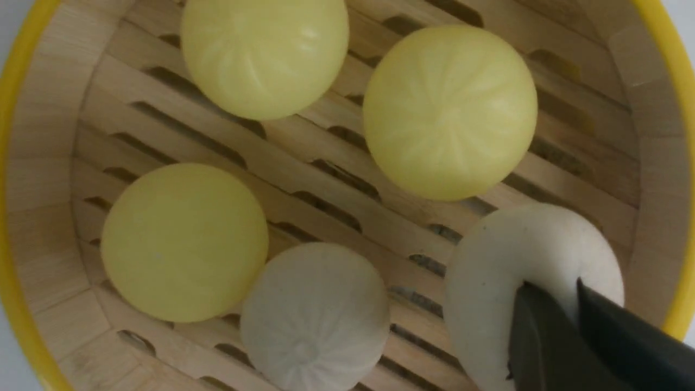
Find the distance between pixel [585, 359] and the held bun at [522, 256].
3.1 centimetres
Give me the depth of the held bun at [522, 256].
11.2 centimetres
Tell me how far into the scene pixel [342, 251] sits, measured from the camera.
17.2 centimetres
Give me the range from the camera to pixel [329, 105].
18.5 centimetres
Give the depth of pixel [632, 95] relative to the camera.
15.4 centimetres
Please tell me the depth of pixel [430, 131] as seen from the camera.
15.0 centimetres
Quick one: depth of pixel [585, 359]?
8.5 centimetres
